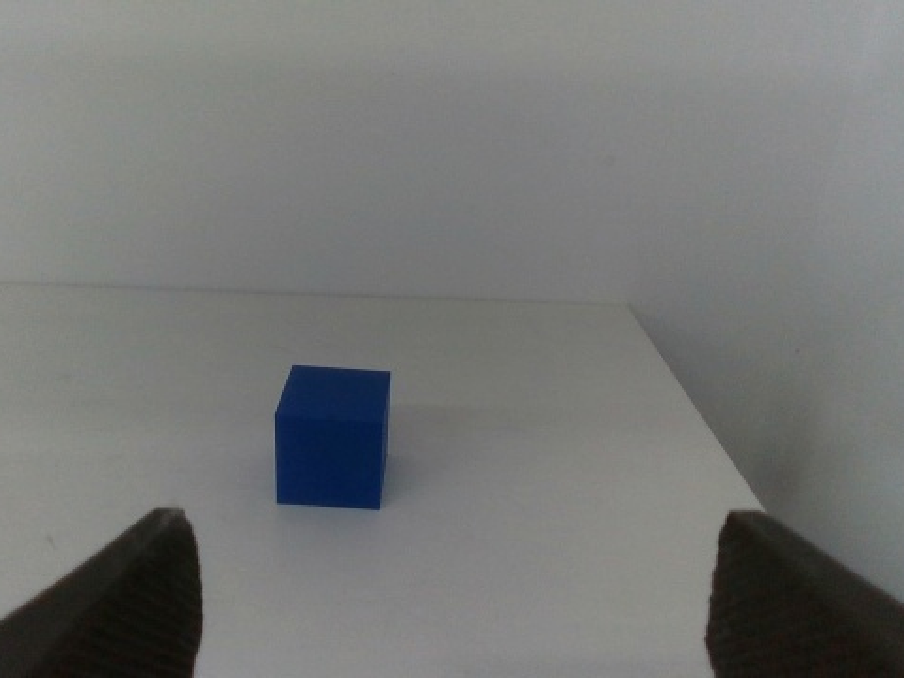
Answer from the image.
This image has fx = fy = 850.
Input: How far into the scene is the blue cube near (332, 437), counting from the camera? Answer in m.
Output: 0.395 metres
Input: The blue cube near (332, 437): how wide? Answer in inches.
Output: 2.0 inches
